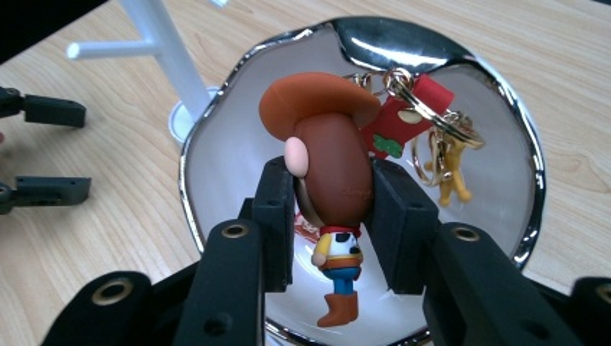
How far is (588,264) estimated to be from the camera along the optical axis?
167mm

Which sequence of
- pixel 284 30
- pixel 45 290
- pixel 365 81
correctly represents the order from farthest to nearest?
1. pixel 284 30
2. pixel 45 290
3. pixel 365 81

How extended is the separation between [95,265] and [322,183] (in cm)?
19.3

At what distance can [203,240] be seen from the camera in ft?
0.413

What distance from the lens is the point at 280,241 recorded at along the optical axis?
75mm

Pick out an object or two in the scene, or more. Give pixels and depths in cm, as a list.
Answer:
- shiny dish (519, 166): 9.6 cm
- small yellow charm (450, 169): 11.6 cm
- red charm (404, 114): 10.2 cm
- cowboy figure keychain (332, 179): 9.0 cm

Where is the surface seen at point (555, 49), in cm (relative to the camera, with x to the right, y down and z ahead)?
(19.7, -9.7, 24.4)

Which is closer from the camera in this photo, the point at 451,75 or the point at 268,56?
the point at 451,75

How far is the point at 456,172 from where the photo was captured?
115 millimetres

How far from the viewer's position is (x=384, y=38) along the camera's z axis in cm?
10.3

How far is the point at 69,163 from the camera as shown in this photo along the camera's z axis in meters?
0.257

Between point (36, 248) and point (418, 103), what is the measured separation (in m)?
0.265

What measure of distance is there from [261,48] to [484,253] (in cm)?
11.1

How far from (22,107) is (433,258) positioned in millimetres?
314

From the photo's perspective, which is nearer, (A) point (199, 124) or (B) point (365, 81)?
(B) point (365, 81)

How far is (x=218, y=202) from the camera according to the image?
144 millimetres

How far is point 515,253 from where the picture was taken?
0.302 feet

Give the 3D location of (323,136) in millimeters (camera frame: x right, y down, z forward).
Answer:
(6, -11, 94)
